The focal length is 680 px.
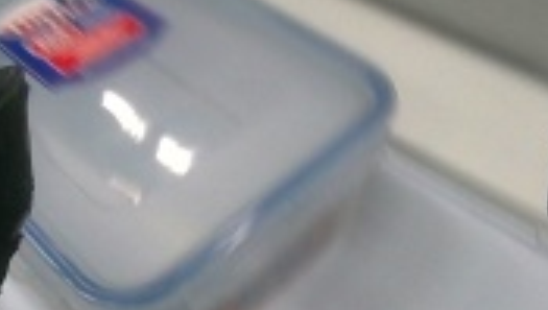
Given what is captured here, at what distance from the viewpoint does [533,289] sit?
259 mm

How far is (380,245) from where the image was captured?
0.266m

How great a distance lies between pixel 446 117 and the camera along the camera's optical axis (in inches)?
11.79

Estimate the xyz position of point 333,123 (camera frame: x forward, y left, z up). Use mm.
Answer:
(227, -19, 11)

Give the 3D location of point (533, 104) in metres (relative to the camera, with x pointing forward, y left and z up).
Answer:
(0.311, -0.115, 0.023)

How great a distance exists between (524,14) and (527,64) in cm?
4.5

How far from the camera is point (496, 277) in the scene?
26.1 cm

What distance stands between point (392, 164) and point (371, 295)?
2.61 inches

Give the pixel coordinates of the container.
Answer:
[108, 155]

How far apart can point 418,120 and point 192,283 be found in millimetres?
151

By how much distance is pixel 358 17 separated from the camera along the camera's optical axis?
1.139 ft

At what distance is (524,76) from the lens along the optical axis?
1.061 feet

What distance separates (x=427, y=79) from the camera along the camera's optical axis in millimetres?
317

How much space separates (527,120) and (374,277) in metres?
0.105

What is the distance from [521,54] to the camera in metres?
0.337
